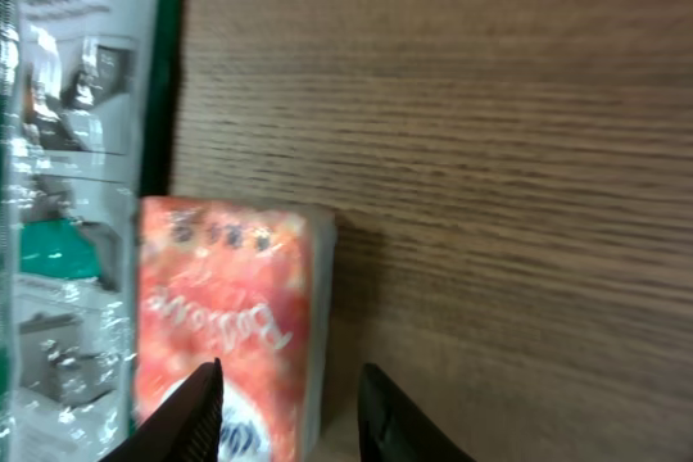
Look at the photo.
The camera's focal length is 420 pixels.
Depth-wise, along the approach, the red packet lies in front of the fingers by 23 millimetres.
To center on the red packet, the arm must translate left.
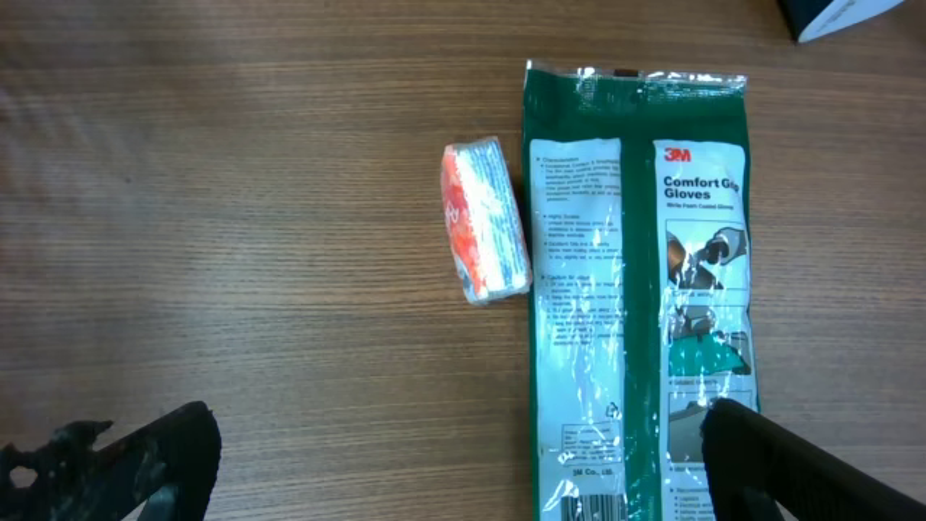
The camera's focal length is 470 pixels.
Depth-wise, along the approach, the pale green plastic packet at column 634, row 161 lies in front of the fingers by 192 millimetres.
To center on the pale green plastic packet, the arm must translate right.
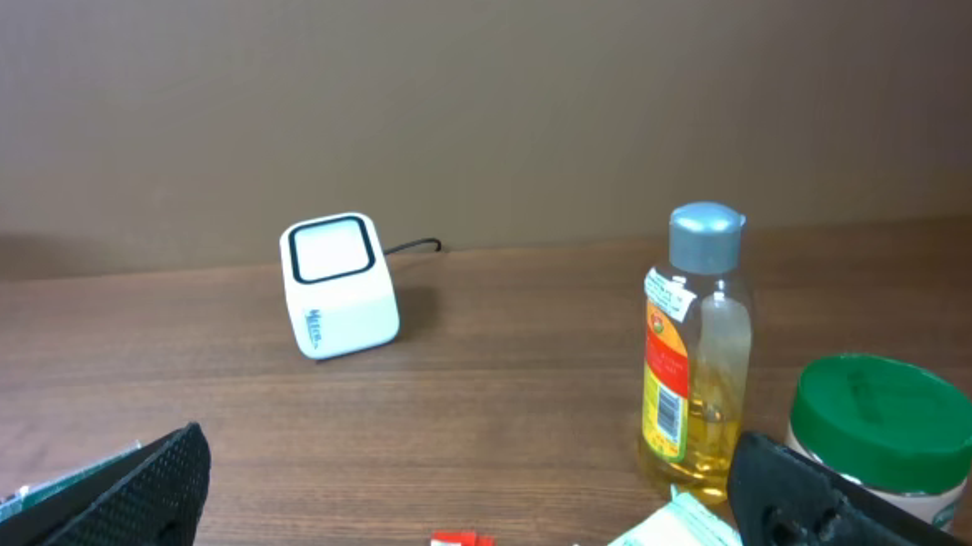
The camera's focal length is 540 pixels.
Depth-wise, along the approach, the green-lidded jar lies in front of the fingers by 97 millimetres.
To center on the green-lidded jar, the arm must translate right.
